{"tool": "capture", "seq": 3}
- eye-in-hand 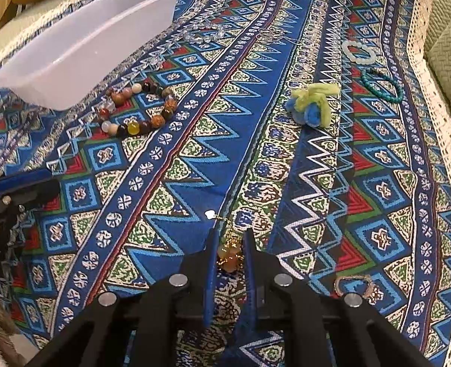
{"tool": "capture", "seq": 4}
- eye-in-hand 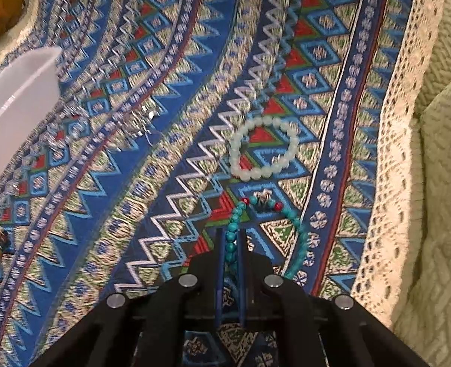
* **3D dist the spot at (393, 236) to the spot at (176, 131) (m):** 0.201
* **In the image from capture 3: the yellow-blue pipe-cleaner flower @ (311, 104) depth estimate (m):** 0.155
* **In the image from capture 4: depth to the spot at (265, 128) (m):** 0.193
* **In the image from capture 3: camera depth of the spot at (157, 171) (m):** 0.155
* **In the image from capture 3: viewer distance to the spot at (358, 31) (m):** 0.277
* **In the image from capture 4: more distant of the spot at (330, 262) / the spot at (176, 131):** spot at (176, 131)
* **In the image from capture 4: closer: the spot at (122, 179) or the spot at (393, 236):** spot at (393, 236)
